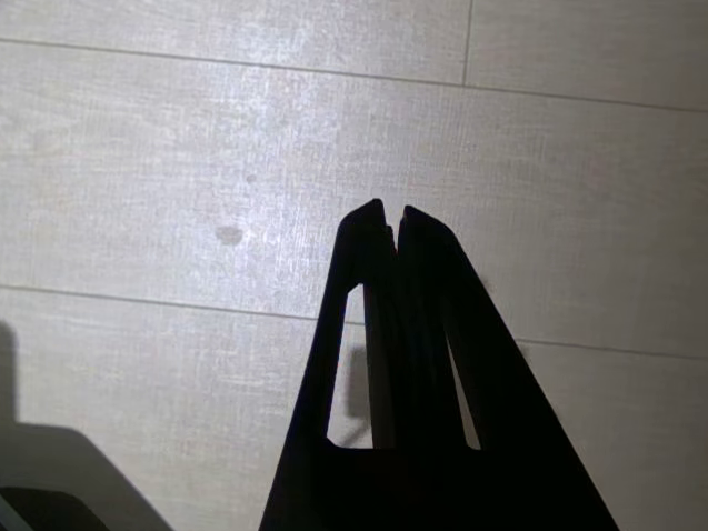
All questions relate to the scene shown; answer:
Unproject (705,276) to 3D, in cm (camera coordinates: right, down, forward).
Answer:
(28.4, 0.8, 58.2)

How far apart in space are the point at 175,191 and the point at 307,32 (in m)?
0.17

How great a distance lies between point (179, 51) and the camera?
575 millimetres

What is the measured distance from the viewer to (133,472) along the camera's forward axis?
1.879 ft

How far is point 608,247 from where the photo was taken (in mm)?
580

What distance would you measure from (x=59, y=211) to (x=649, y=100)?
1.597ft

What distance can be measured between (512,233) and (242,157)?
0.23 metres

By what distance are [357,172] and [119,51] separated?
0.711 feet

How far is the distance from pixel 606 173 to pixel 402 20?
20.6 centimetres

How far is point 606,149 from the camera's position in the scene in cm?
58.1

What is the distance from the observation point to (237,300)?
22.66 inches

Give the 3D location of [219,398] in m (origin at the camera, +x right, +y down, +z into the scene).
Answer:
(-0.108, 0.106, 0.575)

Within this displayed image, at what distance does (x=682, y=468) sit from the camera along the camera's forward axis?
1.902ft

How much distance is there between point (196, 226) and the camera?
57.6cm

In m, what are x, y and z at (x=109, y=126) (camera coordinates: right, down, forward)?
(-0.198, -0.113, 0.574)

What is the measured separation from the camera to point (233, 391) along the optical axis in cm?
57.5

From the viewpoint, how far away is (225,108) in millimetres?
576

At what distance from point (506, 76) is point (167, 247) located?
0.31 metres
